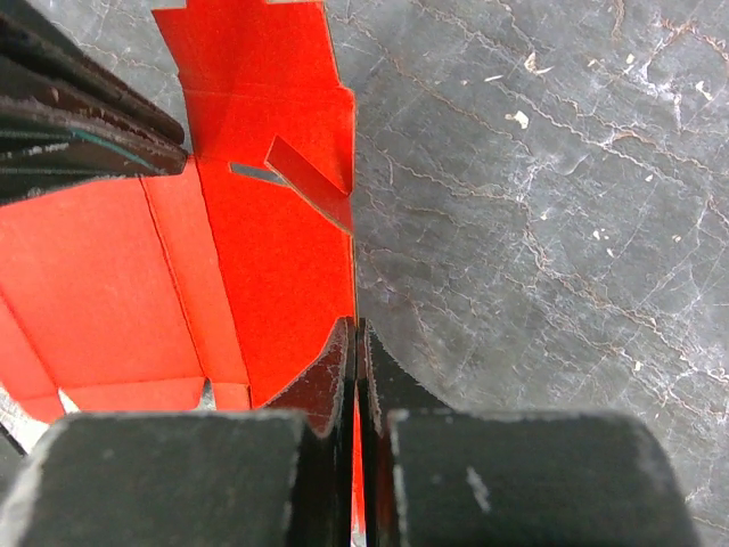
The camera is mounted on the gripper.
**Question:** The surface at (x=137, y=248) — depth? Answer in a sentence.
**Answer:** The camera sees the surface at (x=137, y=248) at a depth of 21 cm.

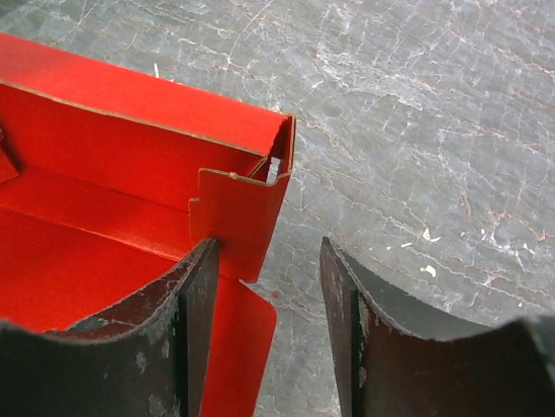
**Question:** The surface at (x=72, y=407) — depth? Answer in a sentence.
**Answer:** The camera sees the surface at (x=72, y=407) at a depth of 5 cm.

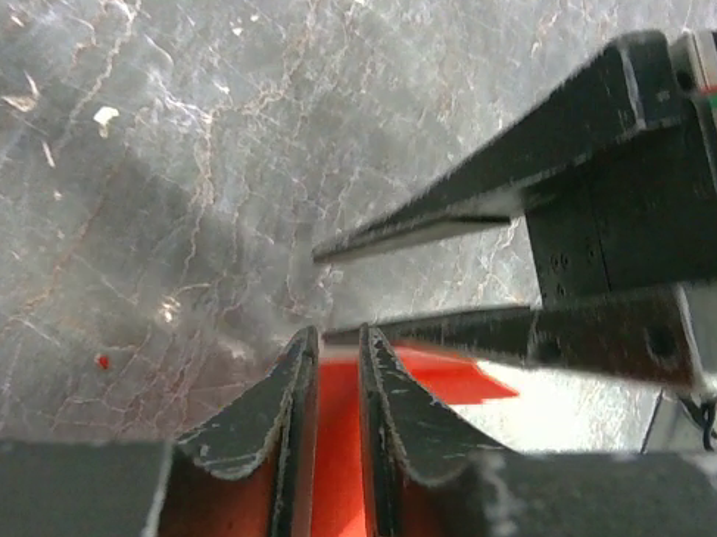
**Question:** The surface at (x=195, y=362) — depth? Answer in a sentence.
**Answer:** The camera sees the surface at (x=195, y=362) at a depth of 20 cm.

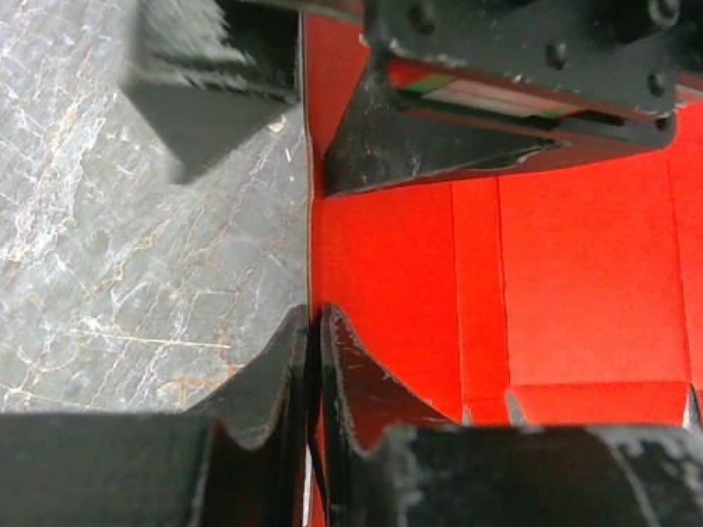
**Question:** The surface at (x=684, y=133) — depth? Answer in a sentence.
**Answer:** The camera sees the surface at (x=684, y=133) at a depth of 24 cm.

